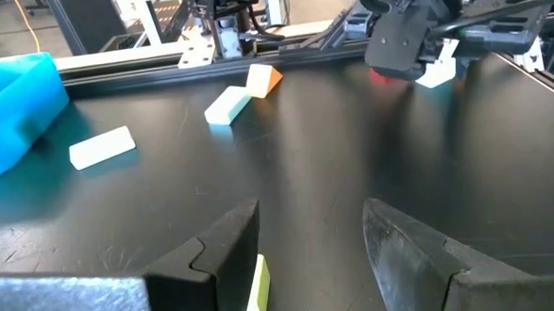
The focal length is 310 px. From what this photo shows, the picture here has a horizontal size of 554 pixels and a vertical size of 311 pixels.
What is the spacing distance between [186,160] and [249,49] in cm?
22.1

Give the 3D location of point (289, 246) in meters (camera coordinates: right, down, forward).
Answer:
(0.009, 0.065, 0.217)

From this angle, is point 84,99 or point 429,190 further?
point 84,99

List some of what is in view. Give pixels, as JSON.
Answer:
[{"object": "yellow block", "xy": [257, 289]}]

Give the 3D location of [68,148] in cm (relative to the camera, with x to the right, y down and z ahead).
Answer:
(-23.9, -0.8, 35.6)

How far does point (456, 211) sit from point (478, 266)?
18.4 centimetres

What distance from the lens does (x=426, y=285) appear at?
67mm

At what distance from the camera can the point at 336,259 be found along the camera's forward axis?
204 millimetres

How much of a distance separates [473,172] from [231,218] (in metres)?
0.235

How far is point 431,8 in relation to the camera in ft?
0.825

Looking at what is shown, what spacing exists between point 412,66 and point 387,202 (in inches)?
4.51

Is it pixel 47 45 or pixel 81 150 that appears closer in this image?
pixel 81 150

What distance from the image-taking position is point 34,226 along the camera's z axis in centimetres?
26.8

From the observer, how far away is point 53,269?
232mm

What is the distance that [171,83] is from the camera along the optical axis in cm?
44.8

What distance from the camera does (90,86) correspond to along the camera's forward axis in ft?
1.496

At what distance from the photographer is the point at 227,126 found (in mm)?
345

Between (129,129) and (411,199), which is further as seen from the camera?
(129,129)
